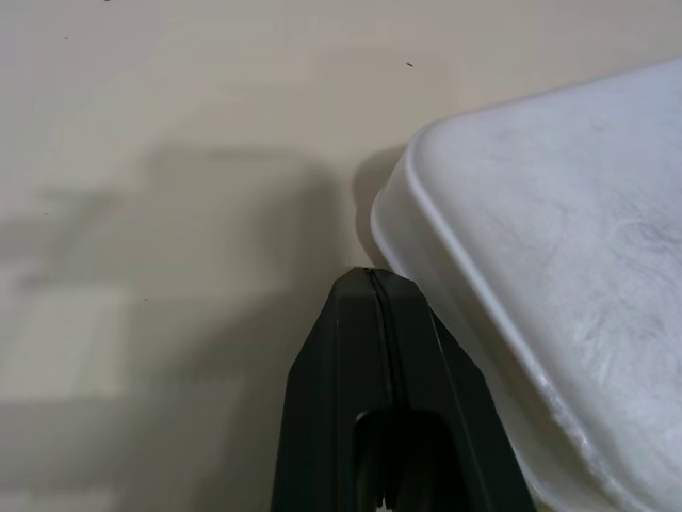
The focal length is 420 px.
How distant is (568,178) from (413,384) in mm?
56

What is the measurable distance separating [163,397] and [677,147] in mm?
128

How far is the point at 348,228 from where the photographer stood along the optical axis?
10.9 cm

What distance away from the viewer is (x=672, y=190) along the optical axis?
3.56 inches

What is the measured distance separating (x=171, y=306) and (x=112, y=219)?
2.8 centimetres

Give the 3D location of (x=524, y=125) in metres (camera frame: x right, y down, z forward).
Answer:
(0.040, -0.029, 0.090)

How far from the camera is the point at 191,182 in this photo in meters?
0.109

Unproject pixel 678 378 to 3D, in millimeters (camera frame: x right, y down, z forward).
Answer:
(55, 20, 68)

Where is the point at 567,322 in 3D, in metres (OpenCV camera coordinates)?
(0.037, 0.011, 0.068)

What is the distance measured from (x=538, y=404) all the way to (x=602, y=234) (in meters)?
0.037

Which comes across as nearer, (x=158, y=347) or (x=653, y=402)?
(x=653, y=402)

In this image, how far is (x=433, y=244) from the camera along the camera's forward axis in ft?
0.258

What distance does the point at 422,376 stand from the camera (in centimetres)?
6.0

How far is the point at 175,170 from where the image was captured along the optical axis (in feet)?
0.360

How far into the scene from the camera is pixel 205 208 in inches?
4.16

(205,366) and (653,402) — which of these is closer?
(653,402)

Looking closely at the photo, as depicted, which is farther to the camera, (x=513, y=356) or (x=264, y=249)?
(x=264, y=249)

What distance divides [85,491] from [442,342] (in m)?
0.071

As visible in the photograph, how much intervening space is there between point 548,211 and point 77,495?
0.103 meters

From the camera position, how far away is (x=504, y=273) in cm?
7.0

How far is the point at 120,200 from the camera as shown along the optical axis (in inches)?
4.10
